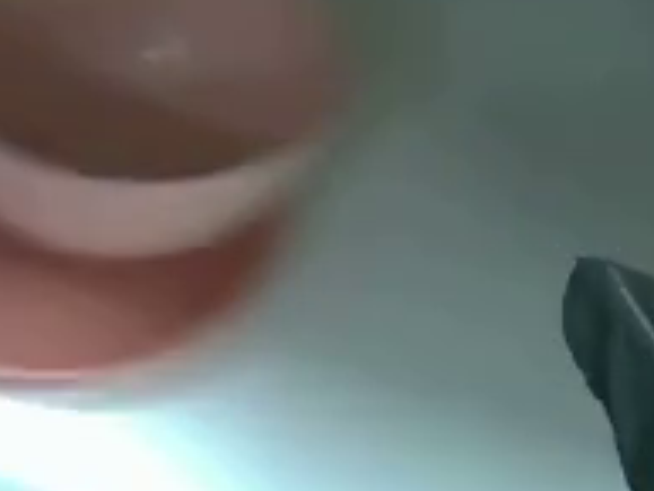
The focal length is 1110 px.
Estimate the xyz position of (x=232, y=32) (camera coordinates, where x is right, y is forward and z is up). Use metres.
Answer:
(-0.036, 0.425, 0.079)

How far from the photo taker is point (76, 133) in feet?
1.381

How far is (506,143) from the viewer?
50.7cm

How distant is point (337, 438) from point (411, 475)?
0.087ft

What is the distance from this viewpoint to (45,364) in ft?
1.150

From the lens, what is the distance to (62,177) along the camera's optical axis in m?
0.343

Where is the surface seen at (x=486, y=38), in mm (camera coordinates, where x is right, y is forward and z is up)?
(71, 559, 96)

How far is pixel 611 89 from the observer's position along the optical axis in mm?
549

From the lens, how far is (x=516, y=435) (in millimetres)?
397

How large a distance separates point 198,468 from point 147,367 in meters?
0.038

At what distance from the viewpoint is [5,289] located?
36.5 centimetres

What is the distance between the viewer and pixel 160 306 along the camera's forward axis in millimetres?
374

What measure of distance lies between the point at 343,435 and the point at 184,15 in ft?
0.553

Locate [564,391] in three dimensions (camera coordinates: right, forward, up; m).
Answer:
(0.080, 0.416, -0.052)

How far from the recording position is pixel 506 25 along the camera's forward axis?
0.570 m

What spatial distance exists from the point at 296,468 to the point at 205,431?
32 millimetres

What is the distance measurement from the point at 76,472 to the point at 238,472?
5.3cm

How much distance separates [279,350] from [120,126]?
0.347 feet
